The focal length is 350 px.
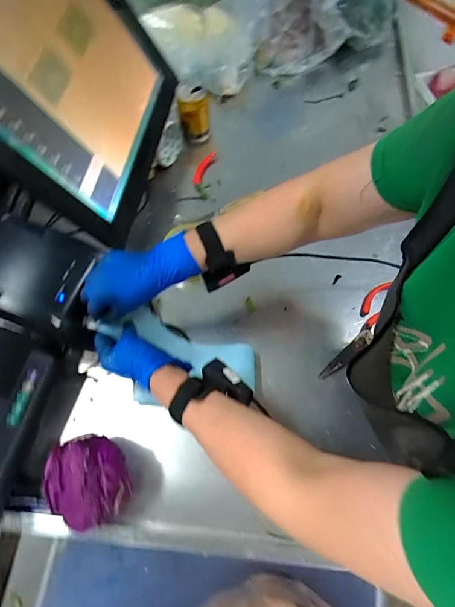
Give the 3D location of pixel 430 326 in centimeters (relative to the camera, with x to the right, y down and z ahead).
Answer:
(16.3, 1.8, 27.8)

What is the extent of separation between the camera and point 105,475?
1.385ft

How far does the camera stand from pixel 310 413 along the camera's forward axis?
54.2 centimetres

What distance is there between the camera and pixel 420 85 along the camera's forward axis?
4.125 feet

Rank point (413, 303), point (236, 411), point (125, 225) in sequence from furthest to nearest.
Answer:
point (125, 225), point (236, 411), point (413, 303)

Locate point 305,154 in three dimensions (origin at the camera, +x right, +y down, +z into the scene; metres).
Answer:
(0.176, -0.335, 0.779)

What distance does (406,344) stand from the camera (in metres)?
0.305

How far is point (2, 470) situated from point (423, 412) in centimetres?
51.2

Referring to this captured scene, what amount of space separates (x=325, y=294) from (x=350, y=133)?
0.432 metres

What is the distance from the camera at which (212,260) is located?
0.446m

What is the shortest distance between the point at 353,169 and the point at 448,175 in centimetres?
12.0

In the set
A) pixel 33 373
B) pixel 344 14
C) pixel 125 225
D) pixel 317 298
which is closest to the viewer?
pixel 33 373

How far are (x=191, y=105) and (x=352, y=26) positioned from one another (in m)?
0.447

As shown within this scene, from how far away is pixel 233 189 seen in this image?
2.437 feet

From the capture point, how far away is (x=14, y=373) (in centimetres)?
47.5

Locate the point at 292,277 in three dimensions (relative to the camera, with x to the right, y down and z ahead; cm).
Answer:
(11.6, -4.7, 62.0)

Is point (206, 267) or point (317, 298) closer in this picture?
point (206, 267)

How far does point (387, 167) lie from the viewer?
32.5cm

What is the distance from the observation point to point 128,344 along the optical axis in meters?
0.440

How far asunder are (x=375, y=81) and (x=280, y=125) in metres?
0.232

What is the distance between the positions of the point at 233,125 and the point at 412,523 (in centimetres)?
81.5

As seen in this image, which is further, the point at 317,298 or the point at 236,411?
the point at 317,298

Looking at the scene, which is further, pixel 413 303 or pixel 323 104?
pixel 323 104
